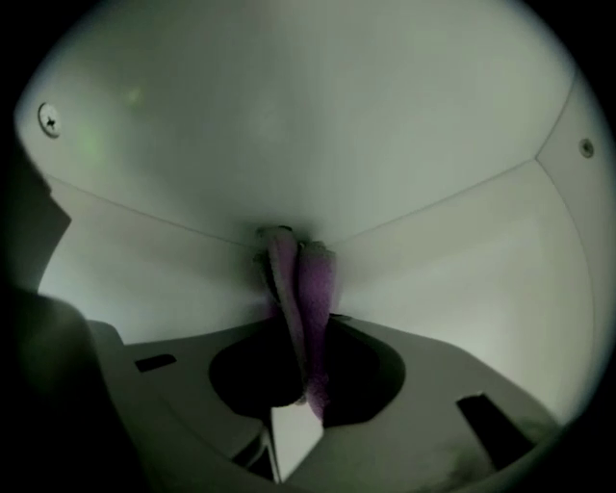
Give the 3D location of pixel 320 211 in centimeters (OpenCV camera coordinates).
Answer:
(0.7, -2.1, 8.8)

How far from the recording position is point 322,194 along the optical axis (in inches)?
2.93

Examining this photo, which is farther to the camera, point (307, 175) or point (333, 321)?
point (333, 321)

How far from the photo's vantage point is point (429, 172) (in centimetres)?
6.8

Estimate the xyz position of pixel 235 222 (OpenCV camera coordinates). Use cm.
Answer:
(-4.4, -1.3, 8.1)

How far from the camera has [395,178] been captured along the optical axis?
0.232 ft

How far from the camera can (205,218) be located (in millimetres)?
71

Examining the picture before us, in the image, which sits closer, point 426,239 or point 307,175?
point 307,175

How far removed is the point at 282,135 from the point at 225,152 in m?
0.021

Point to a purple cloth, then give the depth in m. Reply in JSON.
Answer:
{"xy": [315, 289], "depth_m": 0.086}

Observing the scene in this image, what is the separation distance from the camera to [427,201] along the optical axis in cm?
9.6

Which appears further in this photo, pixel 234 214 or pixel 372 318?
pixel 372 318

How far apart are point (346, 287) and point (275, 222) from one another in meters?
0.084

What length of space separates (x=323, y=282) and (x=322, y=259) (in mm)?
14

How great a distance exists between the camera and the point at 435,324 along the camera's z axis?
8.5 centimetres

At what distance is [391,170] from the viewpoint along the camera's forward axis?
2.57 inches

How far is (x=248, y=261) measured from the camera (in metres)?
0.115

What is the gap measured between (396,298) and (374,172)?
0.095 m
